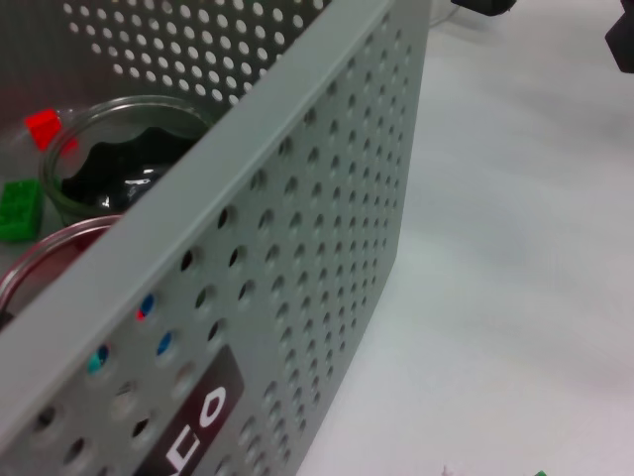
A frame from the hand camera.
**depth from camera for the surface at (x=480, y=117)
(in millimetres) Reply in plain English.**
The distance between the lens and the surface at (x=480, y=117) is 338 mm.

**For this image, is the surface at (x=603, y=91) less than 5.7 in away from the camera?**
No.

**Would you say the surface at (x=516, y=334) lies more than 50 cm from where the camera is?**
No.

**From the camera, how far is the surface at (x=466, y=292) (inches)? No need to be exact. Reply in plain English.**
Relative to the camera, the surface at (x=466, y=292) sits at a depth of 10 in.

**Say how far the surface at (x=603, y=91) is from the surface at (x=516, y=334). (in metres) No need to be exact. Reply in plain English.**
The real-world distance between the surface at (x=603, y=91) and the surface at (x=516, y=334) is approximately 0.18 m.

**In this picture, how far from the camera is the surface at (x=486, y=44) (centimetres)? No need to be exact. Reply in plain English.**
The surface at (x=486, y=44) has a depth from the camera of 39 cm.

